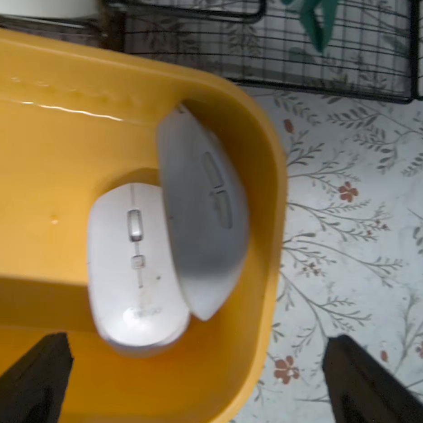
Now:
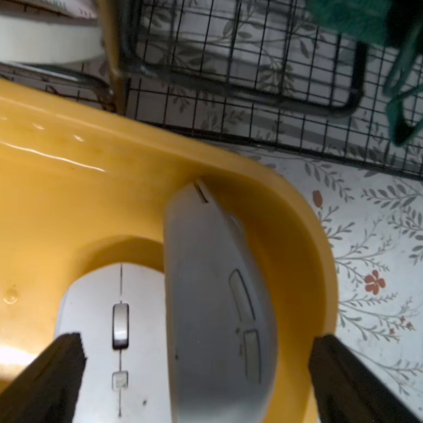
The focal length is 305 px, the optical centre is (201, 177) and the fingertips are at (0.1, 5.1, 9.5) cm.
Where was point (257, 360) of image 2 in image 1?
[228, 212]
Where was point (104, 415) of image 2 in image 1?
[129, 287]
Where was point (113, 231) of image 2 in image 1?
[124, 165]
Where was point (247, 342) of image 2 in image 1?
[219, 199]
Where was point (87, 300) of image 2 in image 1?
[109, 210]
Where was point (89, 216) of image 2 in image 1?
[105, 155]
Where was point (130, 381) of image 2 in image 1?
[146, 262]
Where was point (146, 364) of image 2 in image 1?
[156, 250]
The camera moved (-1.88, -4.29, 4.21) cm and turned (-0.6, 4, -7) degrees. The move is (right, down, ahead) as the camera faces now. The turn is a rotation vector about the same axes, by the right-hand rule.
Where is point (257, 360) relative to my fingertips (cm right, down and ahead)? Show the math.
Same point in image 1: (228, 212)
Lens distortion: small
Corrected for the turn = (228, 212) rotated by (0.6, -4, 7) degrees = (202, 210)
Disparity in y = 210 - 360 = -150 px
Pixels from centre = 210 - 177 = 33 px
Depth = (focal length * move down - pixels from centre * move ahead) / disparity = (305 * (-4.29) - 33 * 4.21) / (-150) = (-1308.45 - 138.93) / (-150) = -1447.38 / (-150) = 9.6 cm
Right of the camera: about 1.8 cm
Down from the camera: about 5.4 cm
Offset = (right, down, depth) - fingertips = (1.8, 5.4, 9.6) - (0.1, 5.1, 9.5) = (1.7, 0.3, 0.1) cm
Between the fingers? yes
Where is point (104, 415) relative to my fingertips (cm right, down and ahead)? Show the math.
Same point in image 1: (129, 287)
Lens distortion: small
Corrected for the turn = (129, 287) rotated by (0.6, -4, 7) degrees = (93, 275)
Disparity in y = 275 - 415 = -140 px
Pixels from centre = 275 - 177 = 98 px
Depth = (focal length * move down - pixels from centre * move ahead) / disparity = (305 * (-4.29) - 98 * 4.21) / (-140) = (-1308.45 - 412.58) / (-140) = -1721.03 / (-140) = 12.3 cm
Right of the camera: about -3.9 cm
Down from the camera: about 9.0 cm
Offset = (right, down, depth) - fingertips = (-3.9, 9.0, 12.3) - (0.1, 5.1, 9.5) = (-4.0, 3.9, 2.8) cm
Between the fingers? no
